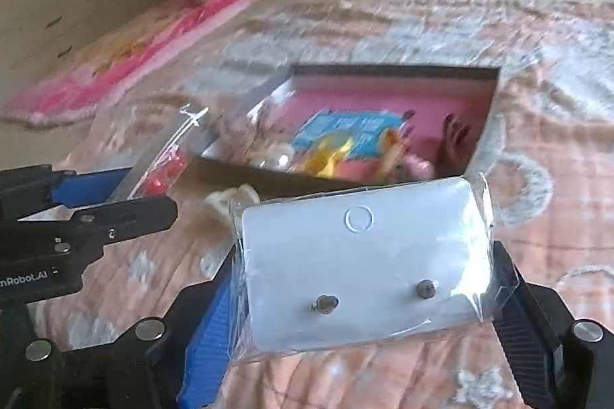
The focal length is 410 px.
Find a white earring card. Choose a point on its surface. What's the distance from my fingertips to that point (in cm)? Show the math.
Where the fingertips would meet: pixel (372, 258), depth: about 12.9 cm
White earring card: pixel (362, 265), depth: about 9.5 cm
Ahead = object depth - fingertip depth = 9.5 - 12.9 = -3.4 cm
Right of the fingertips: about -0.3 cm
Down from the fingertips: about -0.8 cm
Distance = sqrt(ahead^2 + right^2 + down^2) = sqrt((-3.4)^2 + (-0.3)^2 + (-0.8)^2) = 3.5 cm
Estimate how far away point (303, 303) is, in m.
0.093
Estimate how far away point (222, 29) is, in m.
1.022
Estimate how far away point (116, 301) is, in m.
0.310
